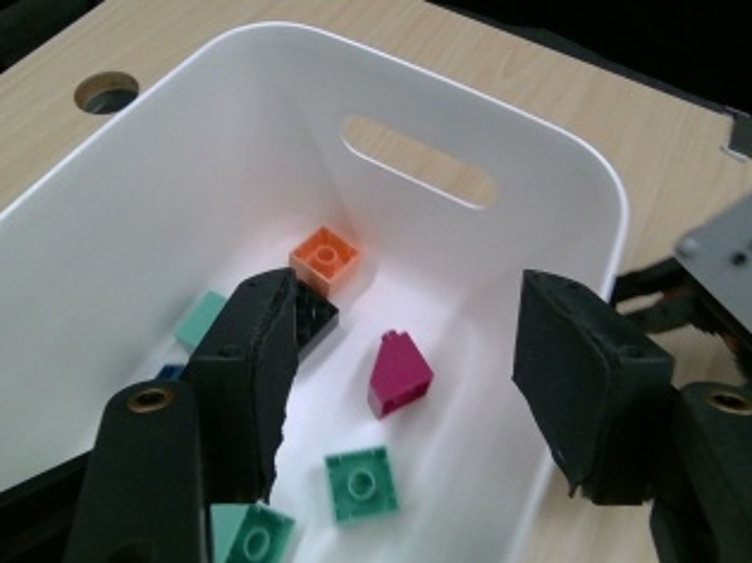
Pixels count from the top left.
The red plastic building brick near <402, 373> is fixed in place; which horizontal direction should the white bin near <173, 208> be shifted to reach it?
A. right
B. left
A. right

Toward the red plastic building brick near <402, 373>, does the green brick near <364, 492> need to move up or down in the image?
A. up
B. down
A. up

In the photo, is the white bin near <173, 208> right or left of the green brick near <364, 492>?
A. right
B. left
B. left

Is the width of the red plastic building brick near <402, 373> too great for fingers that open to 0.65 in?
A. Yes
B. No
A. Yes

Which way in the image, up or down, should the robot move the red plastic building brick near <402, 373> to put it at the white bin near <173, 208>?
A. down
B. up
B. up

